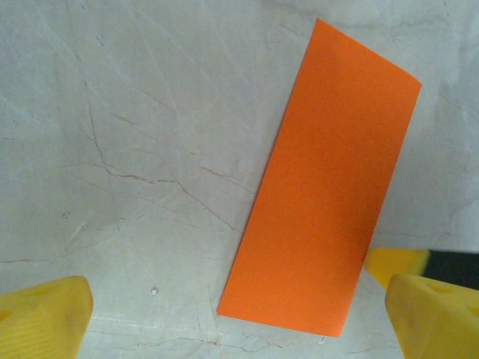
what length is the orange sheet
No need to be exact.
204 mm
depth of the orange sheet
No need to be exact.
201 mm
